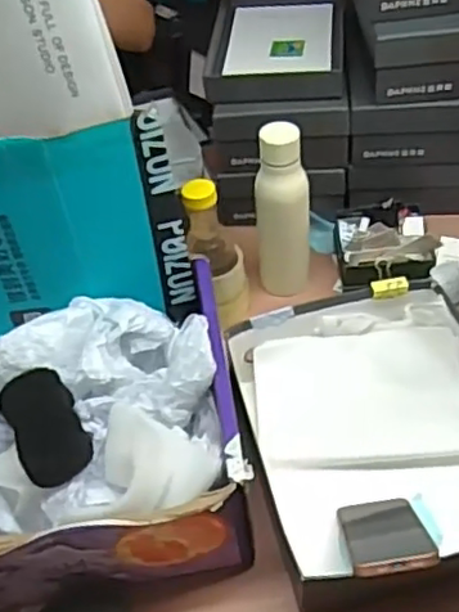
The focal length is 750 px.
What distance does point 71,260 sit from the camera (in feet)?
2.613

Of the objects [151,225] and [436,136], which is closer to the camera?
[151,225]

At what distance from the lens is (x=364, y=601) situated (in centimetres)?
69.2

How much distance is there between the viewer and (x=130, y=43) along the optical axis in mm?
1154

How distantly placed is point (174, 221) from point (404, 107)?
360mm

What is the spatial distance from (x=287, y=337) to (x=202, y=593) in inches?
11.44

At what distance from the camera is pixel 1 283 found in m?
0.795

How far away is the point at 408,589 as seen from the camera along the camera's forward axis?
0.697 m

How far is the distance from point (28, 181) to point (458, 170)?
0.585 meters

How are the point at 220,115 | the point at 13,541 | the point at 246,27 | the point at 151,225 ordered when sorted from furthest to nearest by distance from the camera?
the point at 246,27 → the point at 220,115 → the point at 151,225 → the point at 13,541

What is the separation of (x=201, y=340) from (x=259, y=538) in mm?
202

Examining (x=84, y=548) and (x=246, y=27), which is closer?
(x=84, y=548)

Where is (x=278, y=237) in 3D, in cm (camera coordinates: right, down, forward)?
(6.3, -8.8, 95.1)

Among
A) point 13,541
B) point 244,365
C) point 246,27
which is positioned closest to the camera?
point 13,541

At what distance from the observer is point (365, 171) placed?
3.361ft

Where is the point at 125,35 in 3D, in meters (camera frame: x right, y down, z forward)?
(-0.159, -0.414, 1.137)

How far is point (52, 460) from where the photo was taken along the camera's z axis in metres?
0.680

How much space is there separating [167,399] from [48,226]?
0.701ft

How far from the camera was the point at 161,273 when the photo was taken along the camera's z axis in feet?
2.703

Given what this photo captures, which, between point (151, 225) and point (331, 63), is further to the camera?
point (331, 63)

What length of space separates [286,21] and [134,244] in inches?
20.75

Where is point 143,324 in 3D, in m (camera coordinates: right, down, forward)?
(-0.089, 0.019, 0.777)

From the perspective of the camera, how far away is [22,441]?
67.7 centimetres
